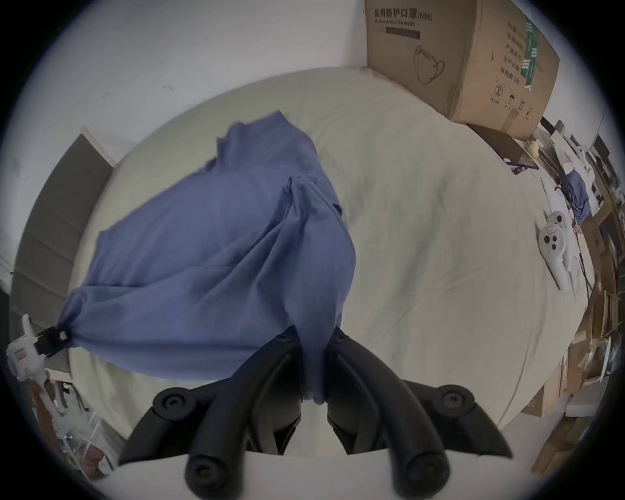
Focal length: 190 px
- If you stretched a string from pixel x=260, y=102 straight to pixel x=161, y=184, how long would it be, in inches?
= 13.5
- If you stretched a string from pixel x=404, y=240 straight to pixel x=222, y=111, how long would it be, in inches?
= 24.0
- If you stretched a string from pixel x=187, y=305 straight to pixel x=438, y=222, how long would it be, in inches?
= 12.8
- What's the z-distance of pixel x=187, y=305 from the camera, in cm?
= 18.5
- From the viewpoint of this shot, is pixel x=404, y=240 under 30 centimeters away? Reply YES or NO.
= YES.
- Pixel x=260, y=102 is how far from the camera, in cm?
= 40.0
